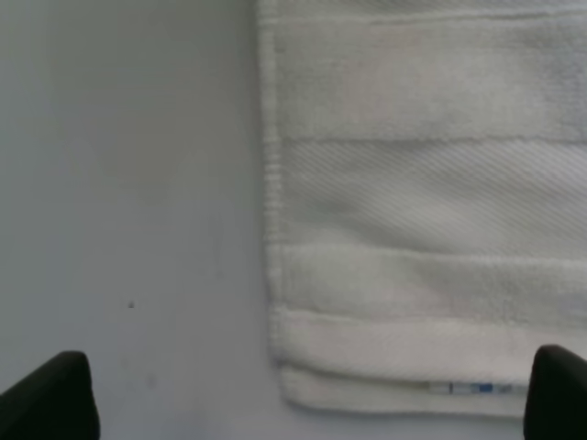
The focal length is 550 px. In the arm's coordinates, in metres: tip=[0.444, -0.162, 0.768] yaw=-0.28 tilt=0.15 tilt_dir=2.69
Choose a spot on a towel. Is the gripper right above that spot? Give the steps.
Towel: pixel (422, 230)
Going straight down, the gripper lands at: (328, 284)
Error right in the picture ≈ 0.024 m
Error up in the picture ≈ 0.016 m
Picture right, in the arm's axes = (cos(yaw), sin(yaw)) = (cos(-0.28), sin(-0.28)) = (0.961, -0.276)
Picture up, in the arm's axes = (-sin(yaw), cos(yaw)) = (0.276, 0.961)
Move = error right × picture right + error up × picture up = 0.024 × (0.961, -0.276) + 0.016 × (0.276, 0.961) = (0.027, 0.009) m
New position = tip + move = (0.444, -0.162) + (0.027, 0.009) = (0.471, -0.153) m
Distance to move = √(0.027² + 0.009²) = 0.028 m
Lined up (within 0.02 m)? 0.028 ≥ 0.02, so no
